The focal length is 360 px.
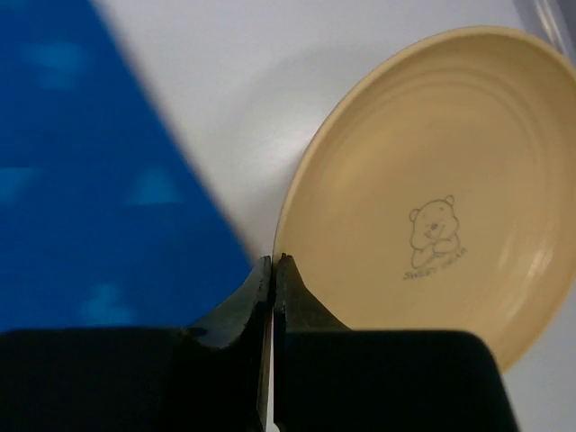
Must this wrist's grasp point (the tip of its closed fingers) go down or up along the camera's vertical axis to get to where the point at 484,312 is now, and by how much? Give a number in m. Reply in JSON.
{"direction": "down", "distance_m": 0.036}

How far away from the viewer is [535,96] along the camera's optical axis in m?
0.169

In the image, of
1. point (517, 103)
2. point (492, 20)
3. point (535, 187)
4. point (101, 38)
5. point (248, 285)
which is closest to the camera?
point (248, 285)

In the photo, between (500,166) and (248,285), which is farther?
(500,166)

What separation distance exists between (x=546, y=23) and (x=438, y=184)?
0.201 metres

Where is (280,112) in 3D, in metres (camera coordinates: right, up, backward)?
(-0.007, 0.076, -0.255)

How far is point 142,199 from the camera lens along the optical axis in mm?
250

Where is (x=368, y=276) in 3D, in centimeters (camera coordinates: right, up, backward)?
(4.0, -2.9, -17.9)

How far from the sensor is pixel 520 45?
0.148 m

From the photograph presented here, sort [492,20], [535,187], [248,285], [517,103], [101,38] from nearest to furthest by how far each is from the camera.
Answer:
1. [248,285]
2. [517,103]
3. [535,187]
4. [101,38]
5. [492,20]

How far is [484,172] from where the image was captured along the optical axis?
0.600ft

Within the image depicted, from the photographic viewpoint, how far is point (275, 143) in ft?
0.841

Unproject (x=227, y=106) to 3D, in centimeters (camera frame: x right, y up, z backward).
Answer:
(-4.4, 7.9, -25.1)

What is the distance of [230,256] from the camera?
259 millimetres

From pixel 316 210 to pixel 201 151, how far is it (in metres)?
0.128

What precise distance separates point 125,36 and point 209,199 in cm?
12.4

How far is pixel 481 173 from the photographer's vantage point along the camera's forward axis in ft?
0.599

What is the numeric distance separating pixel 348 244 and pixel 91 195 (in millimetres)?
185

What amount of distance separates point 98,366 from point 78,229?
0.252m

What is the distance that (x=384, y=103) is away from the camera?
5.96 inches

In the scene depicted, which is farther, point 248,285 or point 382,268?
point 382,268

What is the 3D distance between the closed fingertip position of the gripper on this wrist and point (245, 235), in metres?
0.114

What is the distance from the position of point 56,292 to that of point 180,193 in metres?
0.113

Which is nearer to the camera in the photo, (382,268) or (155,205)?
(382,268)

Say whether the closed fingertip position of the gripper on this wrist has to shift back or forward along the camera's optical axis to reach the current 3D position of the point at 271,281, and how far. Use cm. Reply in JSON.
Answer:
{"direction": "back", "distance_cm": 3.1}

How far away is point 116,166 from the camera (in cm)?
24.6

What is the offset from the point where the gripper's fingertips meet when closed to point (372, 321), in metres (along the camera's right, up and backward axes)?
(0.048, -0.035, -0.037)
